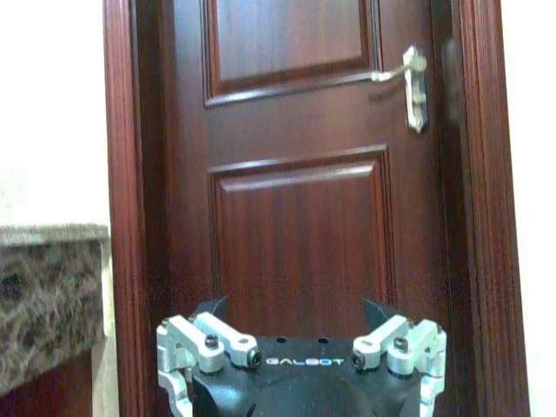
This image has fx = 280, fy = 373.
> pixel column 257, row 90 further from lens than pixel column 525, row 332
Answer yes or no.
yes
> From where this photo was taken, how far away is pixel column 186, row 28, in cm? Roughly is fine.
74 centimetres
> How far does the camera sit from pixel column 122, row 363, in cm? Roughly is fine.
62 centimetres
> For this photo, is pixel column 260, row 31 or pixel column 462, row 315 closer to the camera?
pixel column 462, row 315
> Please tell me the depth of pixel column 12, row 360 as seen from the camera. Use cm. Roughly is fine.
45 centimetres
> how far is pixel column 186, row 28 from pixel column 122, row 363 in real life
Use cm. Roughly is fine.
64 centimetres
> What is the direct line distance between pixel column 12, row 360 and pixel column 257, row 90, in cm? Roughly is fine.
61 centimetres
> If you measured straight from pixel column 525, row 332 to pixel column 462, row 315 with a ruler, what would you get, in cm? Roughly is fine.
10 centimetres
